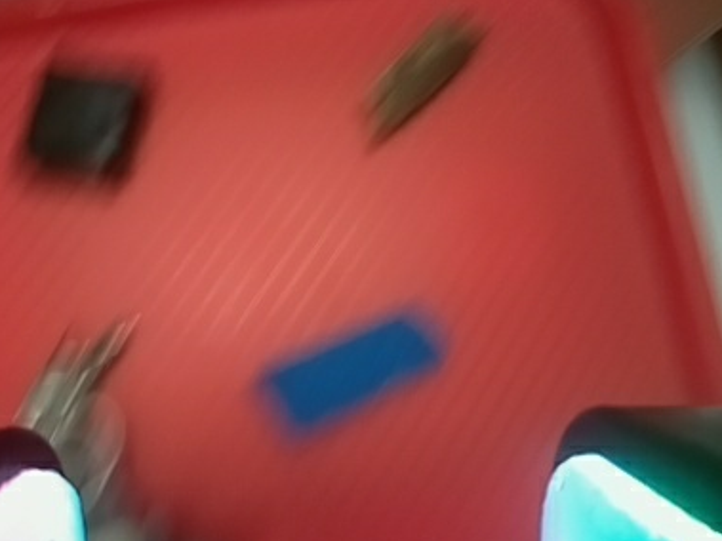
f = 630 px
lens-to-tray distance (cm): 27
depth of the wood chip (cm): 27
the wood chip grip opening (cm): 2
